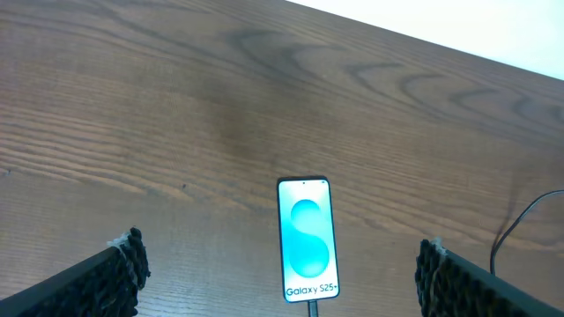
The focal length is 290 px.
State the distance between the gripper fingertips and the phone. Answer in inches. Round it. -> 12 inches
